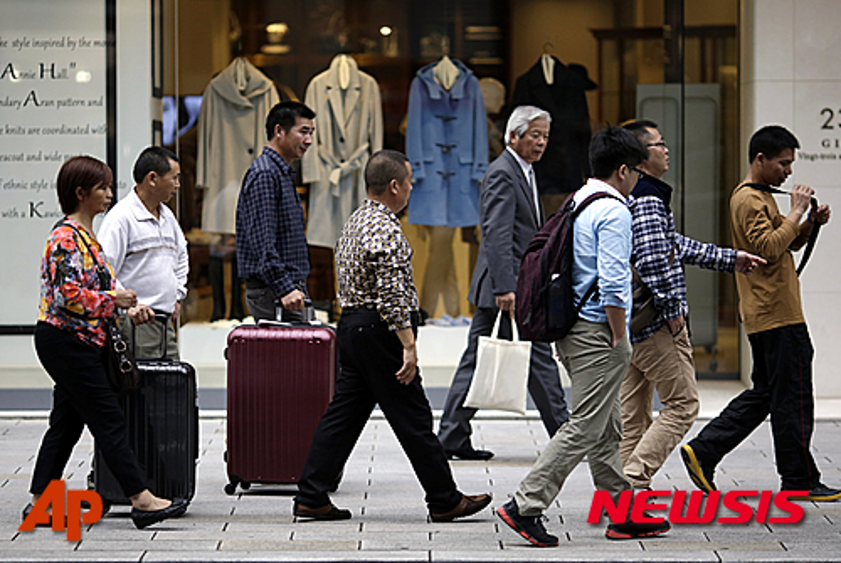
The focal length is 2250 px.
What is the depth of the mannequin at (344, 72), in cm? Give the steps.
Edges: (344, 54), (344, 89)
True size ≈ 29.2 cm
Size in the image = 89 − 54 = 35 px
Distance from the camera = focal length × true size ÷ size in the image = 2250 × 29.2 ÷ 35 = 1877.1 cm
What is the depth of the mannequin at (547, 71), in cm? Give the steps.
Edges: (547, 53), (547, 84)
True size ≈ 25.3 cm
Size in the image = 84 − 53 = 31 px
Distance from the camera = focal length × true size ÷ size in the image = 2250 × 25.3 ÷ 31 = 1836.3 cm
